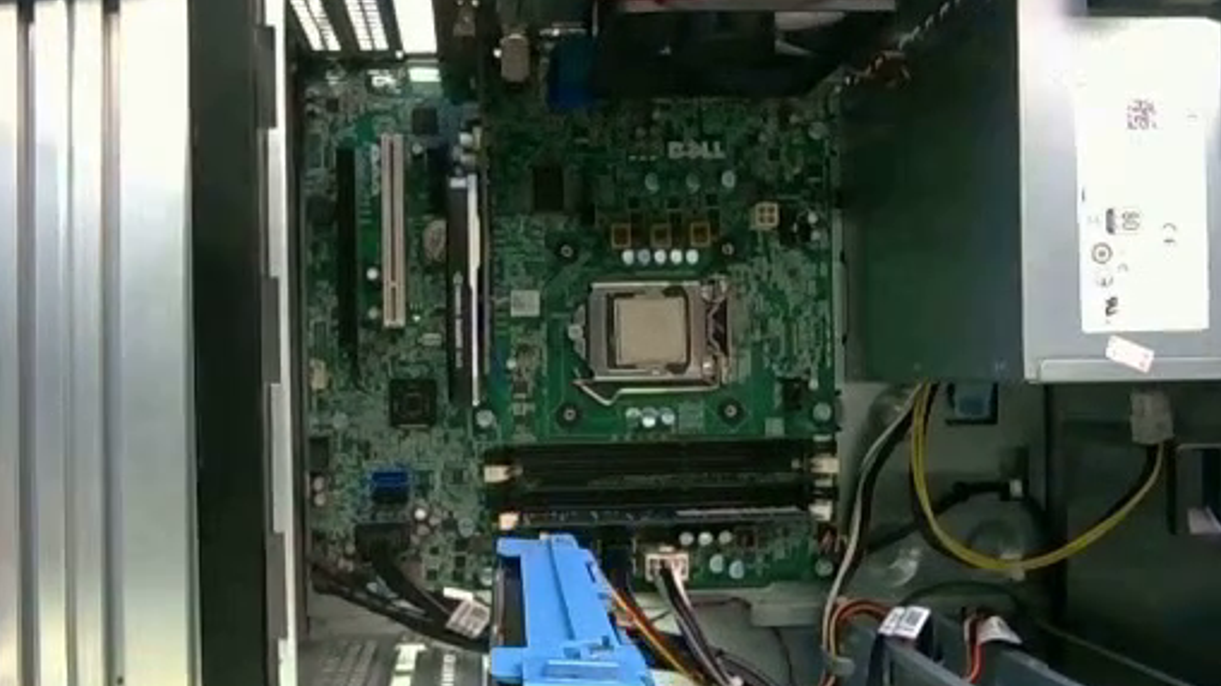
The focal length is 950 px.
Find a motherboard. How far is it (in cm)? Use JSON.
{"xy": [572, 305], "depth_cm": 43.7}
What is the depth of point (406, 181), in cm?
43.1
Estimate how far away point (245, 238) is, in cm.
27.7
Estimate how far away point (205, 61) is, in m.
0.28
